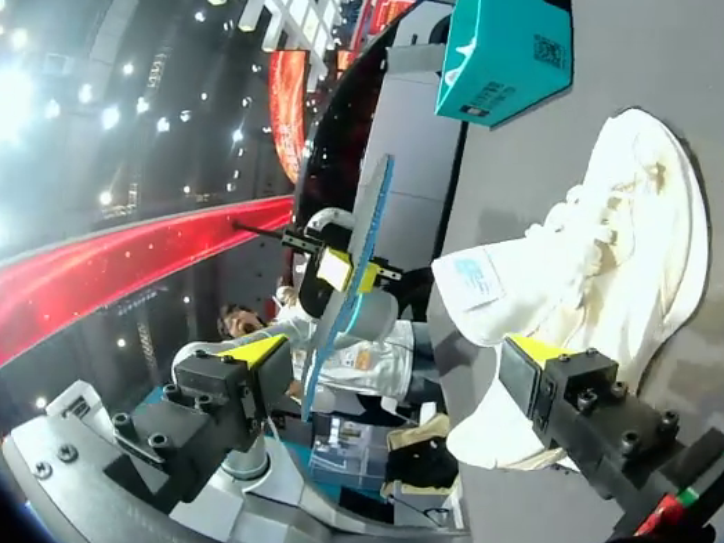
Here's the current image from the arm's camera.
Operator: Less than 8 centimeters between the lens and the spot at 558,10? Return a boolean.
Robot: false
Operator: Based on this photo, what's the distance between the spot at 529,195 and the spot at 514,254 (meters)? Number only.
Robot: 0.287
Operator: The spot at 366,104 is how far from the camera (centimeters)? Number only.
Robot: 237.8
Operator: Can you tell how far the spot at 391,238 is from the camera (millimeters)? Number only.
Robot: 2667
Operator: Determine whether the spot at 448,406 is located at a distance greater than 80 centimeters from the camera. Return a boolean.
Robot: false
